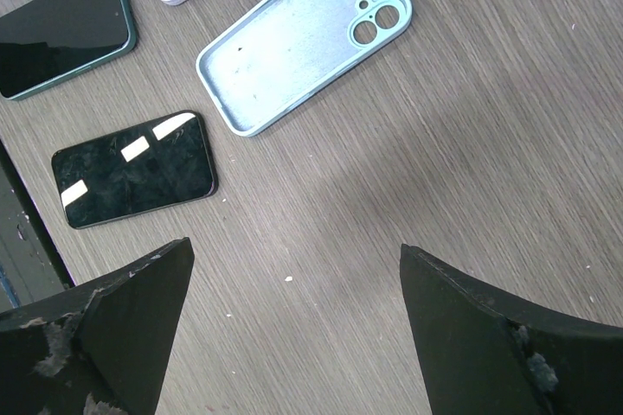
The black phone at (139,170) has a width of 2.7 inches.
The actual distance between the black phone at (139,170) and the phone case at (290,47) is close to 6.1 inches.
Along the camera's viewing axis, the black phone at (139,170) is 12.1 inches out.
